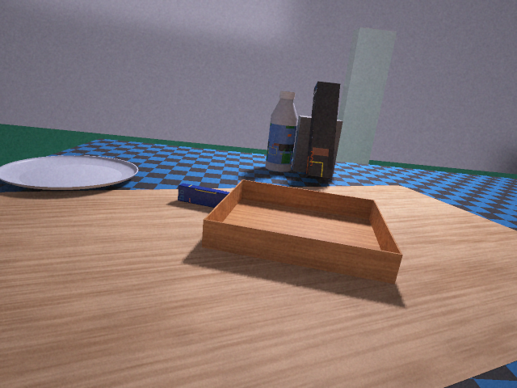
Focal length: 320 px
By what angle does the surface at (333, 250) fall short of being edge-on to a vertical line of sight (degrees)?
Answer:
0
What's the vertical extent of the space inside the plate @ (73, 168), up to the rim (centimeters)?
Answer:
1
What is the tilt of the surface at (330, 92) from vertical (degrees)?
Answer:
22
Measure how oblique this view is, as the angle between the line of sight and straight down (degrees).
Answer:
72
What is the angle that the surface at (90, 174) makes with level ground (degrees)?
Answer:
0
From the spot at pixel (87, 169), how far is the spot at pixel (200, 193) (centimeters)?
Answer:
22
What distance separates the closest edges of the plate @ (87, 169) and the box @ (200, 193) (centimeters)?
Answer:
9
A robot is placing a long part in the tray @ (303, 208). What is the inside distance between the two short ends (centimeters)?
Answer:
17
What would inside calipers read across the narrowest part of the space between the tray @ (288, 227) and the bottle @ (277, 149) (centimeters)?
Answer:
20
